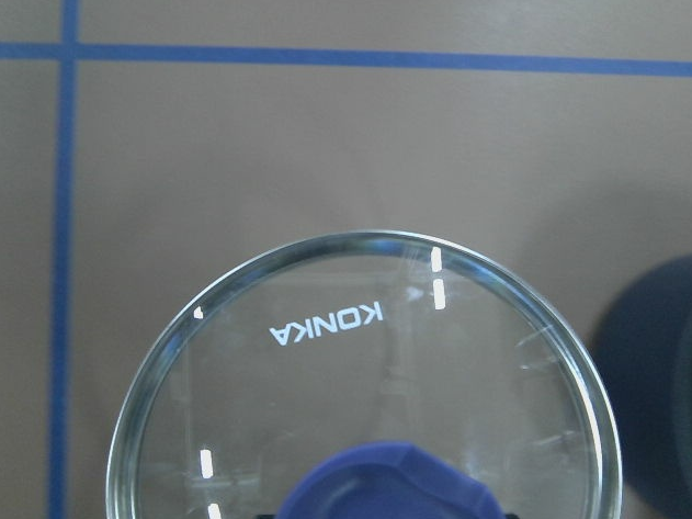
distance from camera to pixel 83,376: 28 centimeters
pixel 50,49 depth (from camera): 30 centimeters
distance from camera to pixel 160,345: 19 centimeters
which nearer pixel 336,19 vs pixel 321,255: Pixel 321,255
spatial distance pixel 261,112 to pixel 321,255: 14 centimeters
